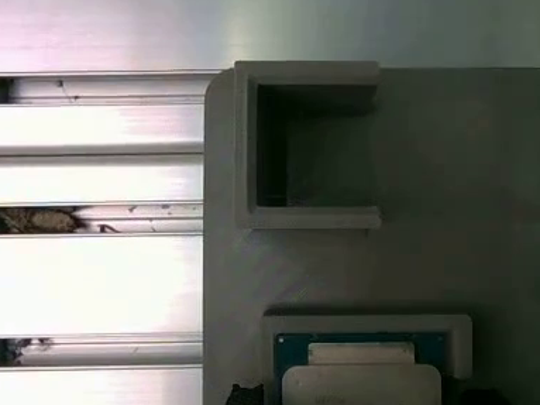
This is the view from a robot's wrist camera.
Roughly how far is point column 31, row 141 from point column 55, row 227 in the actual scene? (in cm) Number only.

2.7

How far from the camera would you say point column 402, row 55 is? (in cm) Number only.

16.8

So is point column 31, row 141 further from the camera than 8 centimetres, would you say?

Yes

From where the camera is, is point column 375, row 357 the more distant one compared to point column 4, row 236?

No

